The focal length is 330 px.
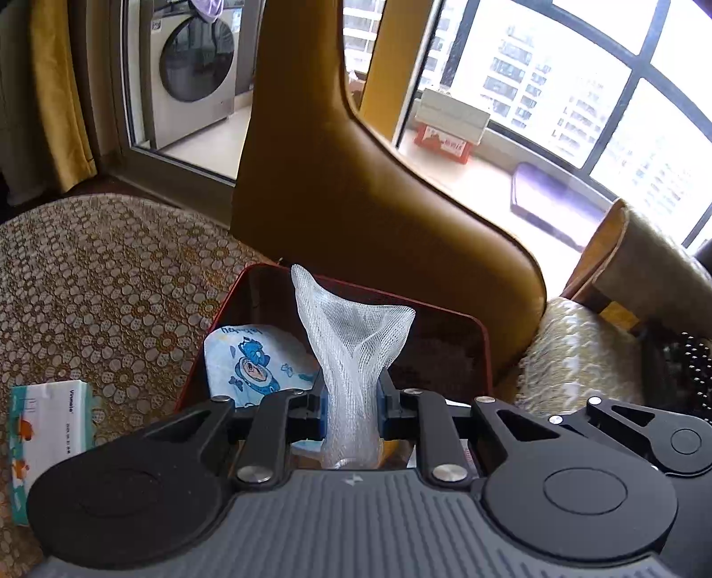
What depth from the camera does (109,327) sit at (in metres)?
0.236

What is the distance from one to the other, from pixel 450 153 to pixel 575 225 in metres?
0.889

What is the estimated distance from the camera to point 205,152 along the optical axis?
1.418 metres

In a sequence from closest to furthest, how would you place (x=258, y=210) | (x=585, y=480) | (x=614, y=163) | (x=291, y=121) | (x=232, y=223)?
(x=585, y=480)
(x=291, y=121)
(x=258, y=210)
(x=232, y=223)
(x=614, y=163)

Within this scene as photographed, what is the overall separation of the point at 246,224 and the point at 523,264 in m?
0.532

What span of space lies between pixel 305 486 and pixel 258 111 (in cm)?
59.2

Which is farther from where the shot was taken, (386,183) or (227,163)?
(227,163)

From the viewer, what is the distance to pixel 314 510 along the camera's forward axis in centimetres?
5.0

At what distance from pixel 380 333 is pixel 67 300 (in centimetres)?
30.4

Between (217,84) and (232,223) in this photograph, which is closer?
(232,223)

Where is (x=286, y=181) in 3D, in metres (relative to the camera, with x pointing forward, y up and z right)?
(0.545, 0.199, -0.114)

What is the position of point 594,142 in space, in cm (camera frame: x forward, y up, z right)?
(159.0, 101.5, 160.7)

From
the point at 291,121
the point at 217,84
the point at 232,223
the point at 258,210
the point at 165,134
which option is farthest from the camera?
the point at 217,84

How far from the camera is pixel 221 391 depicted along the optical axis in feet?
0.512

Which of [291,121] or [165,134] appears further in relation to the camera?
[165,134]

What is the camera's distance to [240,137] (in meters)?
1.571

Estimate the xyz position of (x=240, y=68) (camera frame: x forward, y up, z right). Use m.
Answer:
(1.538, 1.339, -0.655)

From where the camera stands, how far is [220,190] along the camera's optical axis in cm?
99.1

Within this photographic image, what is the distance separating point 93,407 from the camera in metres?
0.189

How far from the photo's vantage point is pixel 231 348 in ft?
0.614

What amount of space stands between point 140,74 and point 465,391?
5.231 feet

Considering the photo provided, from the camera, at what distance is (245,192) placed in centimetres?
60.7

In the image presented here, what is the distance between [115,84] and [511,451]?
1503mm
